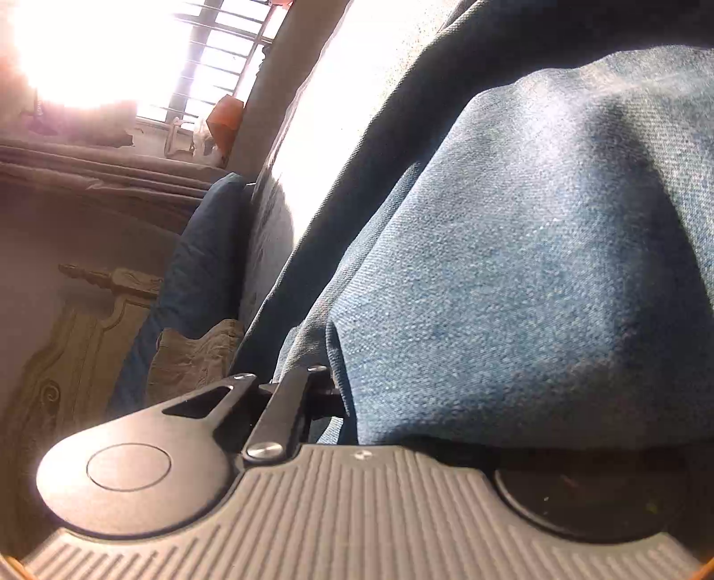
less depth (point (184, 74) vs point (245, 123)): point (245, 123)
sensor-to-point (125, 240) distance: 134.9 centimeters
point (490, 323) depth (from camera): 6.3 centimeters
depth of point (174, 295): 60.9 centimeters
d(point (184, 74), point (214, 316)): 190.2 centimeters
